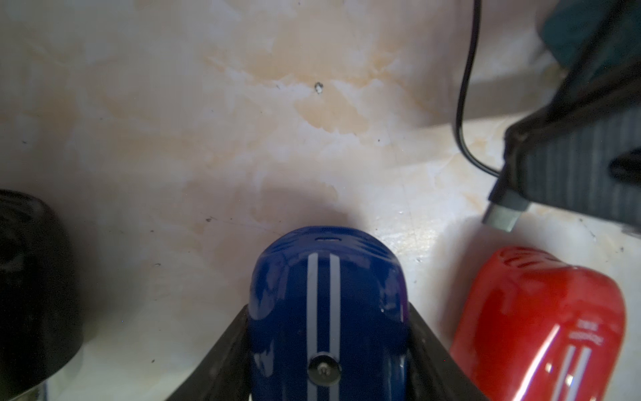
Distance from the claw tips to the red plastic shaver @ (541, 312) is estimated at 0.081 m.
